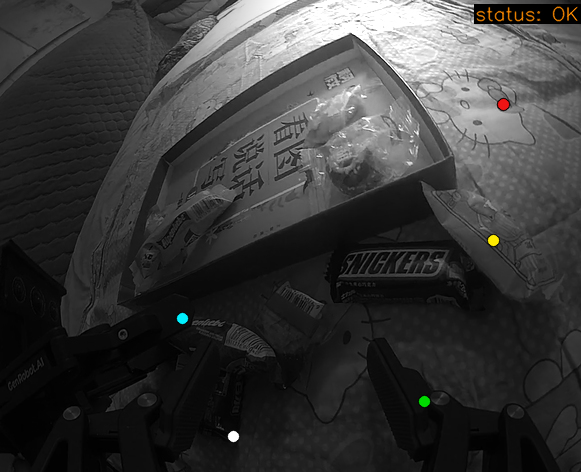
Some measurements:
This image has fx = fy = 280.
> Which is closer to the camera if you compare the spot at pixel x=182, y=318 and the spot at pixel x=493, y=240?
The spot at pixel x=493, y=240
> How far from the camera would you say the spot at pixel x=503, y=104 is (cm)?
Approx. 15 centimeters
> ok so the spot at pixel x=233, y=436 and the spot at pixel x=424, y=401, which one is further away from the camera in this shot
The spot at pixel x=233, y=436
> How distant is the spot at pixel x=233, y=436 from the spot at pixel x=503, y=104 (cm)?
Approx. 30 centimeters
